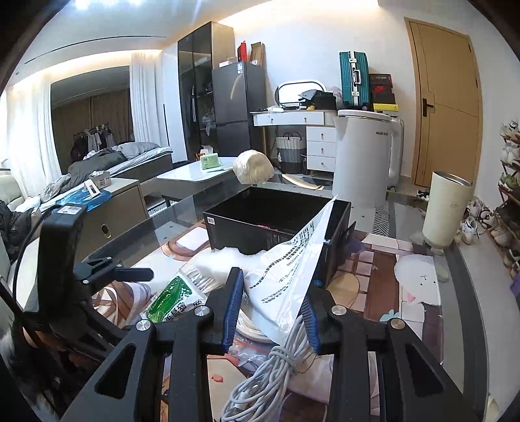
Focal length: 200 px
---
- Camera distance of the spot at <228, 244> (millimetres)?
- approximately 266 mm
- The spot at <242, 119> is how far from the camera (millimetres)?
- approximately 2126 mm
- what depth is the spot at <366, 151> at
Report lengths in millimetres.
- approximately 378 mm
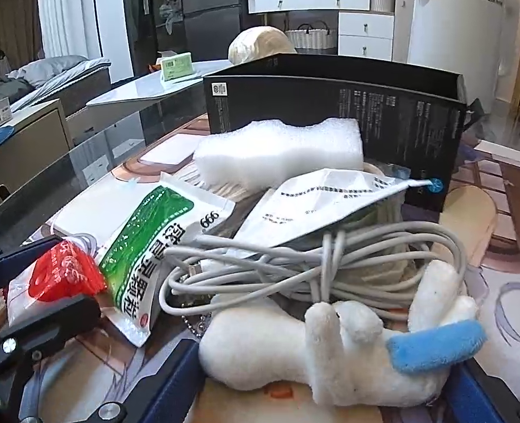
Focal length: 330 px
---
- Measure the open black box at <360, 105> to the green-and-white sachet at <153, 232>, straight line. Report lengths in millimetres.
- approximately 132 mm
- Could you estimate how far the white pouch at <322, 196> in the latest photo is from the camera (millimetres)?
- approximately 143 mm
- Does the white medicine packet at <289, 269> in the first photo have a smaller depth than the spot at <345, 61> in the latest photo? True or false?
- true
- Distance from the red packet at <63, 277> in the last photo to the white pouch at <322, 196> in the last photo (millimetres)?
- approximately 131 mm
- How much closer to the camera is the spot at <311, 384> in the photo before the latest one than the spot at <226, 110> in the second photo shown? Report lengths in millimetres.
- 100 mm
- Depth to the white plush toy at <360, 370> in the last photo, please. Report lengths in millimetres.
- approximately 86 mm
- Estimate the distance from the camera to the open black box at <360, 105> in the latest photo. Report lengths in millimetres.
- approximately 178 mm
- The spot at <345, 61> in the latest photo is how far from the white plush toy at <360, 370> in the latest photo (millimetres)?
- approximately 270 mm
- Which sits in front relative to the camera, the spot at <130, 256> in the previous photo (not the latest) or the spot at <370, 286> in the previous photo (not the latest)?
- the spot at <370, 286> in the previous photo (not the latest)
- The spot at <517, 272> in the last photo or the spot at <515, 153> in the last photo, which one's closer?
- the spot at <517, 272> in the last photo
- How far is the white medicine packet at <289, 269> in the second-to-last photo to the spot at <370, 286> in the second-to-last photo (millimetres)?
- approximately 172 mm
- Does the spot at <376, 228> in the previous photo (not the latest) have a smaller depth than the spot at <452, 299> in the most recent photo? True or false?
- false
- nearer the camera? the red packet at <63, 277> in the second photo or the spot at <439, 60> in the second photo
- the red packet at <63, 277> in the second photo
